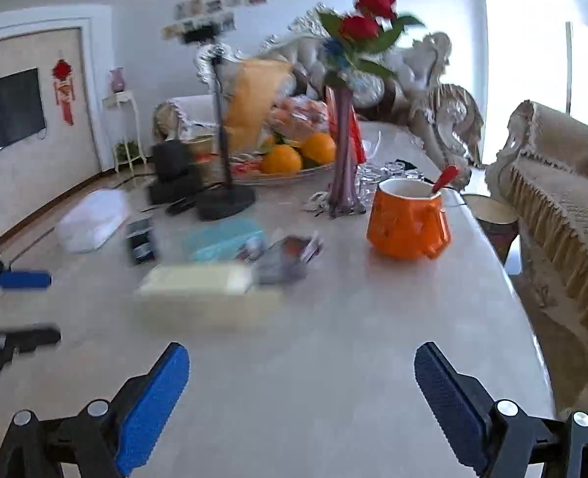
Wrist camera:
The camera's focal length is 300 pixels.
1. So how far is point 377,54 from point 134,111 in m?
3.556 m
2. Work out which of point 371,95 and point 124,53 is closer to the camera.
point 371,95
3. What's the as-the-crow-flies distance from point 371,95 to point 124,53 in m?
3.061 m
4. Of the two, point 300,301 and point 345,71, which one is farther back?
point 345,71
